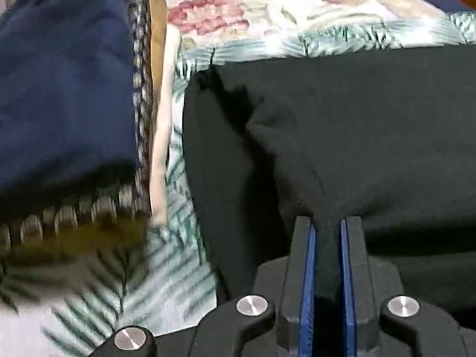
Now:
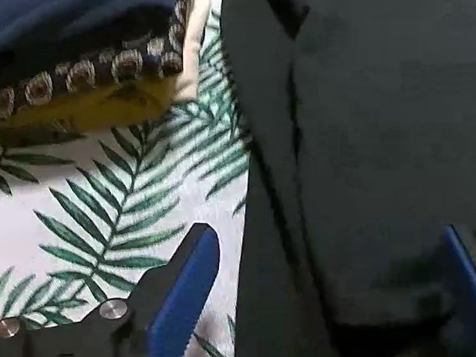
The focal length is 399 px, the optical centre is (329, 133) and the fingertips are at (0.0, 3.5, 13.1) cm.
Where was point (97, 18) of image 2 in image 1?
[72, 174]
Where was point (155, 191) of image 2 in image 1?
[141, 312]
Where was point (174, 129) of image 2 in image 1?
[150, 253]
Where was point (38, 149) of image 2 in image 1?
[36, 270]
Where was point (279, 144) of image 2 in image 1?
[237, 267]
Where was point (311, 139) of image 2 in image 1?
[267, 258]
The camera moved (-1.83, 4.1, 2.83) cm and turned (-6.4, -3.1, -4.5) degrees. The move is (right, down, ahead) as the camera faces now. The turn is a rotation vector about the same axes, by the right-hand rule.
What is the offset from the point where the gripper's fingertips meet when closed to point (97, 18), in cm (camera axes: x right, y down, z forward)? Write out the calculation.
In image 1: (72, 174)
Lens distortion: too large to triangulate
Depth by eye: about 14.7 cm
Right of the camera: about -10.1 cm
Down from the camera: about -5.0 cm
From the fingertips = (right, down, depth) - fingertips = (-10.1, -5.0, 14.7) - (0.0, 3.5, 13.1) = (-10.1, -8.5, 1.6) cm
If I closed now, would that point be between the fingertips? no
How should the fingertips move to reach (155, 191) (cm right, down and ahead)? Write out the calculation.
In image 1: (141, 312)
Lens distortion: too large to triangulate
Depth by eye: about 16.8 cm
Right of the camera: about -7.9 cm
Down from the camera: about 2.6 cm
From the fingertips = (right, down, depth) - fingertips = (-7.9, 2.6, 16.8) - (0.0, 3.5, 13.1) = (-7.9, -0.9, 3.7) cm
If I closed now, would that point be between the fingertips? no
